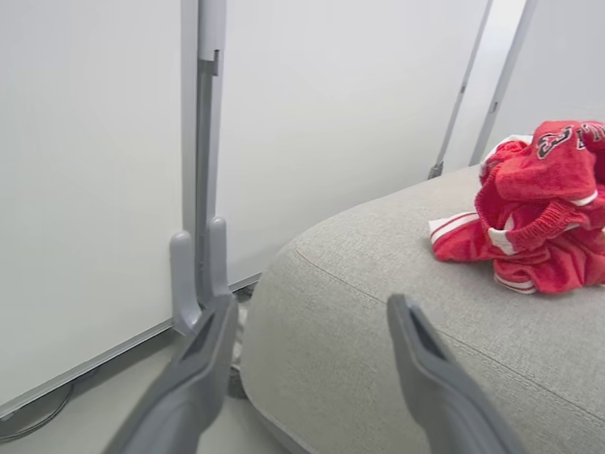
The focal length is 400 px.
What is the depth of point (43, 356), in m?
0.522
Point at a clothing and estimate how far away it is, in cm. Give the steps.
Location: (545, 217)
Edge pixels: (510, 288), (579, 121)
Size in the image = sqrt((579 - 510)^2 + (288 - 121)^2) = 181 px
Physical size ≈ 15.2 cm
Depth = focal length * physical size / size in the image = 400 * 15.2 / 181 = 33.6 cm
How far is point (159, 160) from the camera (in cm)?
54.6
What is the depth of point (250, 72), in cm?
61.6
